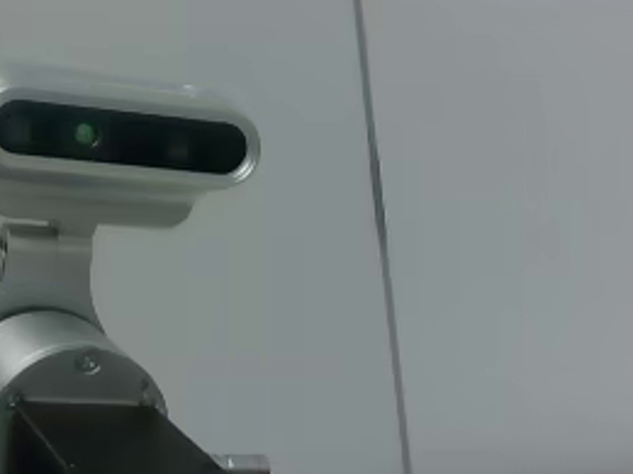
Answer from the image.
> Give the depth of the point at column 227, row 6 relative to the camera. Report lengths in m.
0.769 meters from the camera.
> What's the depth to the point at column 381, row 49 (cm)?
About 78.8 centimeters.
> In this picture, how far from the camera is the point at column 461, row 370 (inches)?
Close to 32.4 inches.
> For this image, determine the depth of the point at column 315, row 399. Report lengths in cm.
Close to 80.7 centimeters.
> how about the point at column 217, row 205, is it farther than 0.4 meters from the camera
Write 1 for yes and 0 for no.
1
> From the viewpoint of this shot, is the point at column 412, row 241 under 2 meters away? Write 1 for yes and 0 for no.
1
